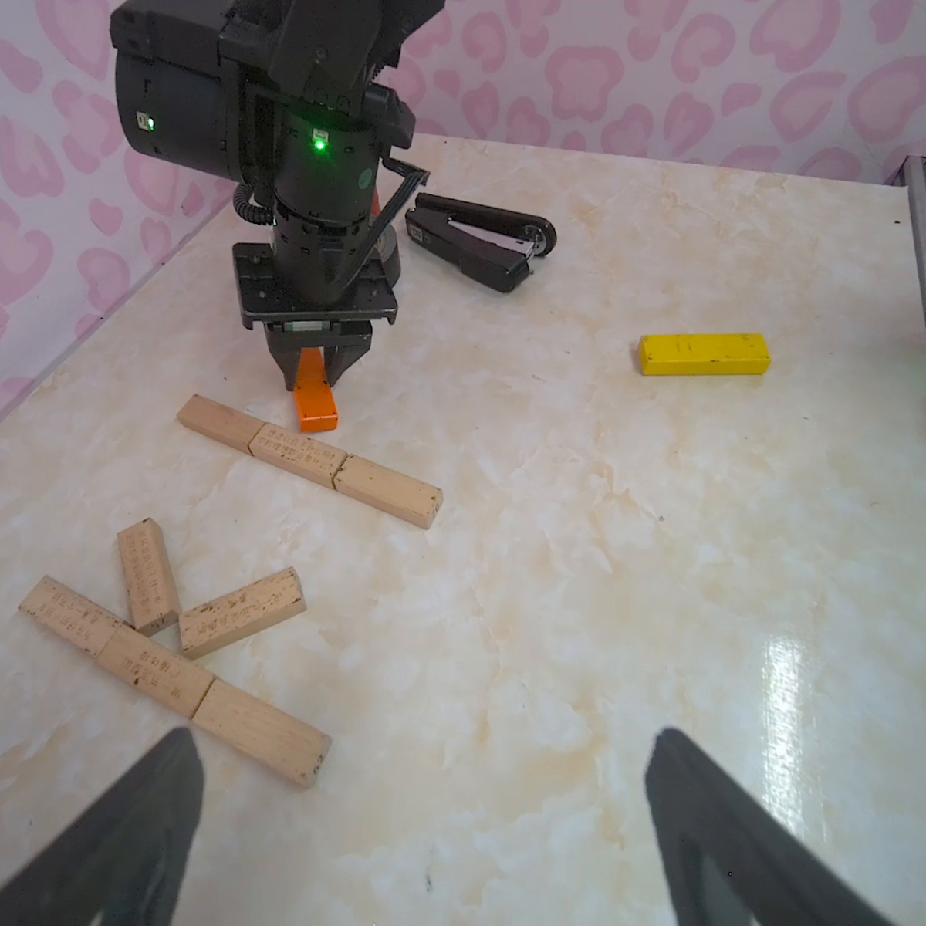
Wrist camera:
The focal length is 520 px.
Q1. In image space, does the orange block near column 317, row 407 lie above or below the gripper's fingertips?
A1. Above

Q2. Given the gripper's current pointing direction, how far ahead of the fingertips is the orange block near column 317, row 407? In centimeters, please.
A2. ~31.1 cm

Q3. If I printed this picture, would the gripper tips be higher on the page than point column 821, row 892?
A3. Yes

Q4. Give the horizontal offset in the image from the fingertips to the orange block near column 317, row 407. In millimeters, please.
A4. Left 82 mm

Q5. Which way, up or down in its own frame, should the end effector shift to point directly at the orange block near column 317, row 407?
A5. Down

